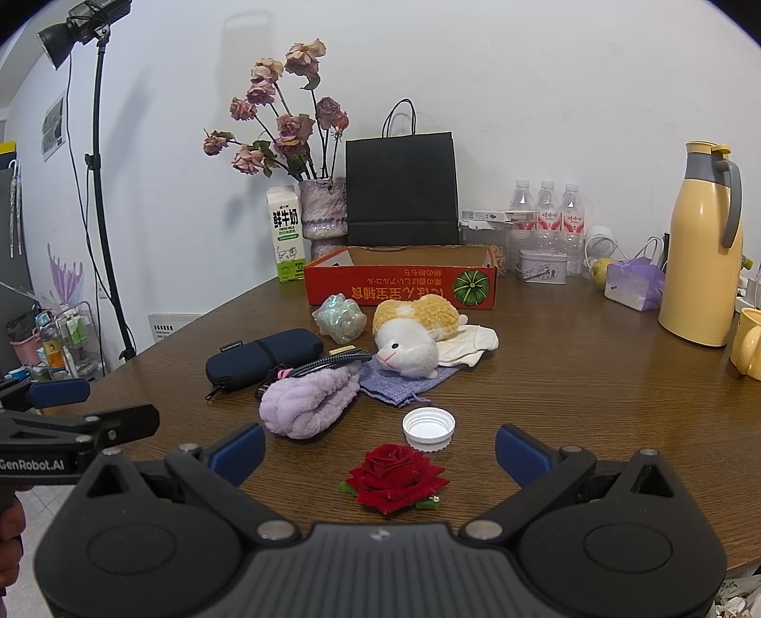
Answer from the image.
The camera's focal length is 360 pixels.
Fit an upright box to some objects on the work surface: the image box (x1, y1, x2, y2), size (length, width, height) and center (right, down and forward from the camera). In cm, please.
- red rose flower: [345, 444, 449, 515]; [4.9, 4.3, 3.5]; [1.0, 11.1, 20.0] cm

